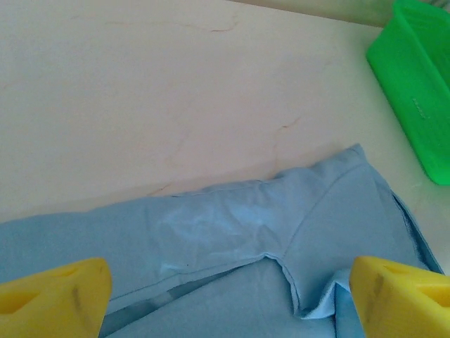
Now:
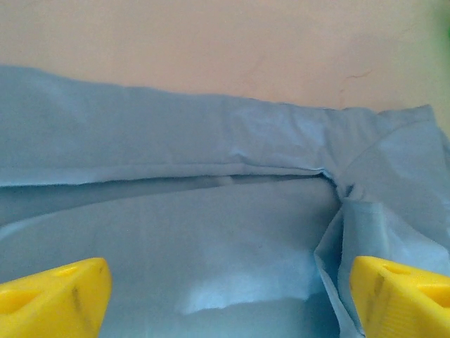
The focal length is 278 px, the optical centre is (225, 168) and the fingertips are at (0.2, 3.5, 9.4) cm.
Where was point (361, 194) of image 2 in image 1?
[308, 269]
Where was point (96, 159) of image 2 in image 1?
out of view
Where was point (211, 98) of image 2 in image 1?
[132, 209]
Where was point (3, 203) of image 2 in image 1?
out of view
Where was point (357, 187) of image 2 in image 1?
[302, 262]
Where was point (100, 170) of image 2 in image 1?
out of view
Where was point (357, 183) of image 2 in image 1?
[302, 257]
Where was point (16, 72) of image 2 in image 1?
out of view
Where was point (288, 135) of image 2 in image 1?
[223, 227]
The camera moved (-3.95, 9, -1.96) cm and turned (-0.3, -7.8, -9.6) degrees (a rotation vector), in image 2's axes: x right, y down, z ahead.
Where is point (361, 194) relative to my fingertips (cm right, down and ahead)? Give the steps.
Match in image 1: (308, 269)
Lens distortion: small
Corrected for the turn = (308, 269) rotated by (0.3, 7.8, 9.6) degrees = (332, 288)
Shift in y = 288 - 194 = 94 px
Pixels from centre = 288 - 168 = 120 px
Depth = (focal length · move down - pixels from centre · move ahead) / shift = (278 · 9 - 120 · (-1.96)) / 94 = (2502 - (-235.2)) / 94 = 2737.2 / 94 = 29.1 cm
Right of the camera ≈ 14.4 cm
Down from the camera ≈ 2.8 cm
Offset = (right, down, depth) - fingertips = (14.4, 2.8, 29.1) - (0.2, 3.5, 9.4) = (14.2, -0.7, 19.7) cm
Is that point where the fingertips would close? no
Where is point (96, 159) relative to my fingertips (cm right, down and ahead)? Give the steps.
Match in image 1: out of view, so can't triangulate
Estimated depth ≈ 21.8 cm
Right of the camera = (x - centre x) · depth / focal length = (96 - 225) · 21.8 / 278 = -10.1 cm
Down from the camera = (y - centre y) · depth / focal length = (159 - 168) · 21.8 / 278 = -0.7 cm
Offset = (right, down, depth) - fingertips = (-10.1, -0.7, 21.8) - (0.2, 3.5, 9.4) = (-10.3, -4.2, 12.4) cm
Is that point where the fingertips would close? no
